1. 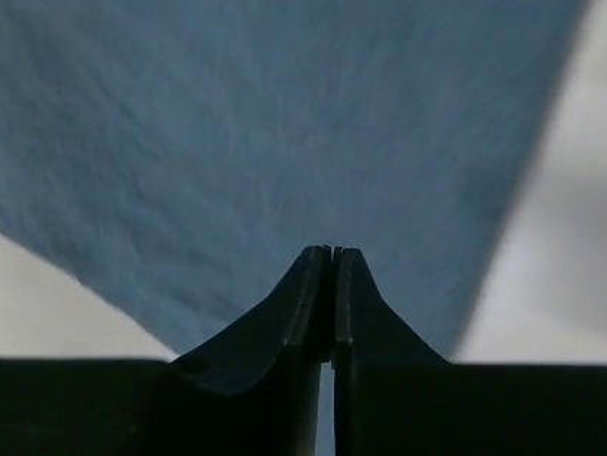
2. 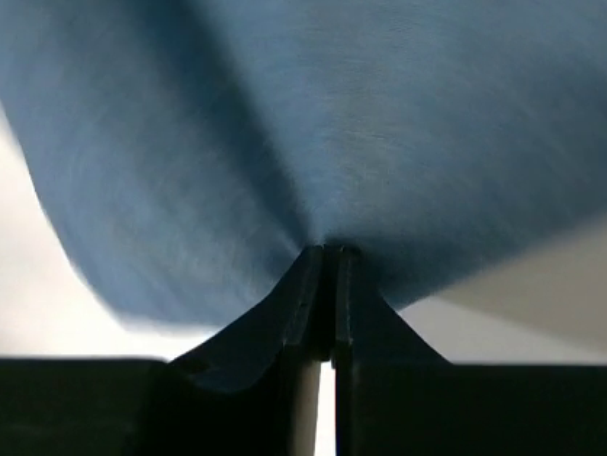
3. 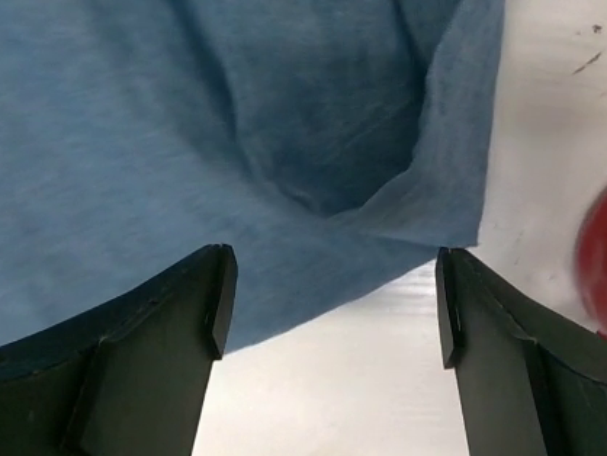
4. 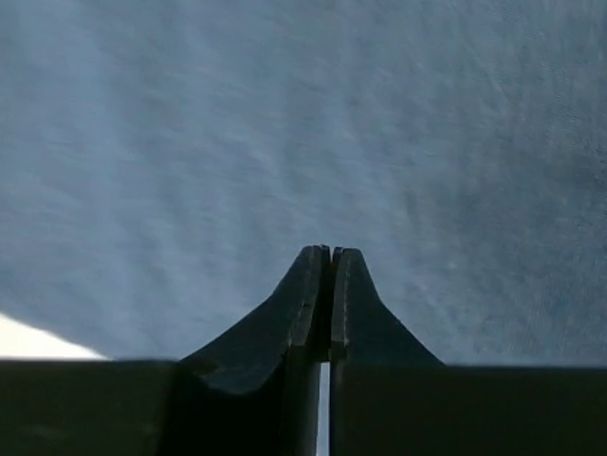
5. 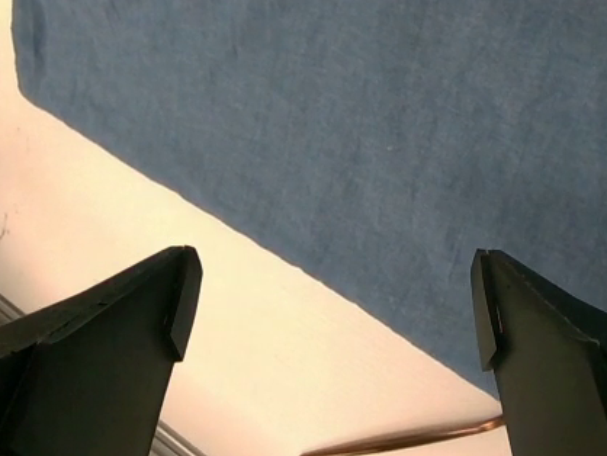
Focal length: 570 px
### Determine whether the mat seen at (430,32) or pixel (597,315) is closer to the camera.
pixel (597,315)

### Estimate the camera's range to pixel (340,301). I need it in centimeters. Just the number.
31

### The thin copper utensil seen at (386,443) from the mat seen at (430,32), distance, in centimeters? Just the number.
22

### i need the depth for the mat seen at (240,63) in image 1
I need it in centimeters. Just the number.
24

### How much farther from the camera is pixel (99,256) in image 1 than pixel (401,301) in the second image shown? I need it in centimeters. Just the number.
19

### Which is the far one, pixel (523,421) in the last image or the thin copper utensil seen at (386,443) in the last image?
thin copper utensil seen at (386,443) in the last image

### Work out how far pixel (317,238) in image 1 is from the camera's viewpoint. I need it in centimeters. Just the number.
25

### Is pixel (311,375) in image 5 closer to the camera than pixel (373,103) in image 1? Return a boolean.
False

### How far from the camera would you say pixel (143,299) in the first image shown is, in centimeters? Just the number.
33

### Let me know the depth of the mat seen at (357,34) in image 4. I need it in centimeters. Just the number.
16

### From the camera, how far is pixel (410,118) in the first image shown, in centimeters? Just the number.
21

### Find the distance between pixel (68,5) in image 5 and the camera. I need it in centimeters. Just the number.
36

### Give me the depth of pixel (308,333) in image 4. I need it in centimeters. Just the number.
9

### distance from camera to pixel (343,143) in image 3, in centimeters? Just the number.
19

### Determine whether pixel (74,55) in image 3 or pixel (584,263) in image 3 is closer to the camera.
pixel (74,55) in image 3

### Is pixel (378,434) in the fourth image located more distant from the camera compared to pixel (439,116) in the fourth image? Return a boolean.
False

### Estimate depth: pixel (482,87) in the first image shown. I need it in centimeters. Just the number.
19

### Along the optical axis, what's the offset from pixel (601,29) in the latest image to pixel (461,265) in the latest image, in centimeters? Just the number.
6

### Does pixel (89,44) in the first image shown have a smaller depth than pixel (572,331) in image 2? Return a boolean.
False

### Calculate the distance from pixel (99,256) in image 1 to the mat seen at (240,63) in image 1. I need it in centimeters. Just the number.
16

